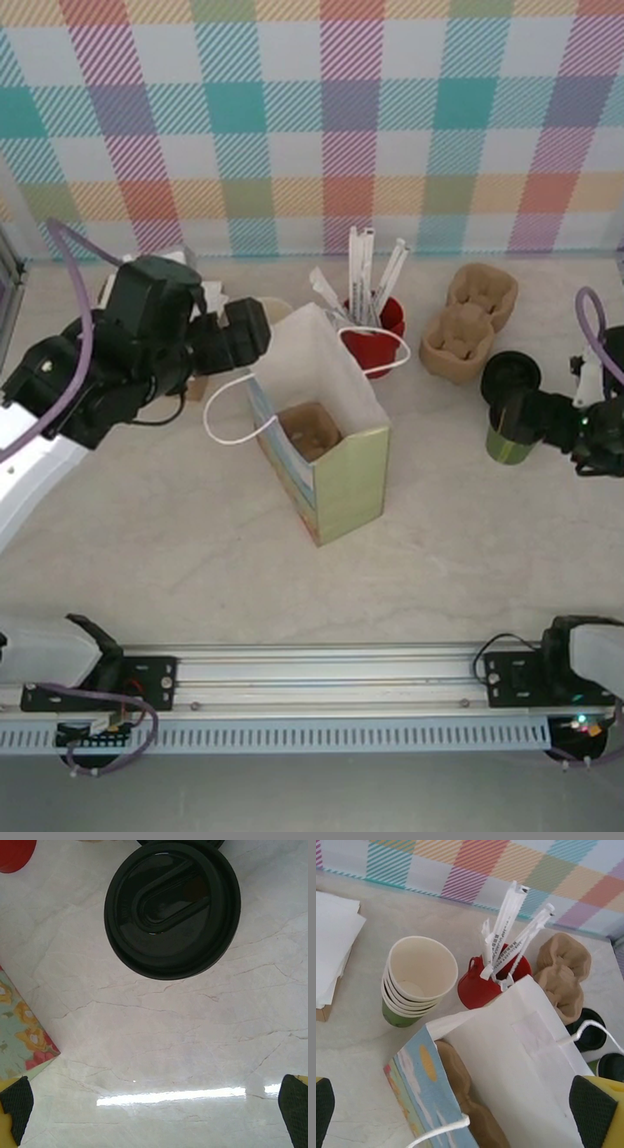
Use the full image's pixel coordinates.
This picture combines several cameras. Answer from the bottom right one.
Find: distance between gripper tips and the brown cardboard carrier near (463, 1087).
12.5 inches
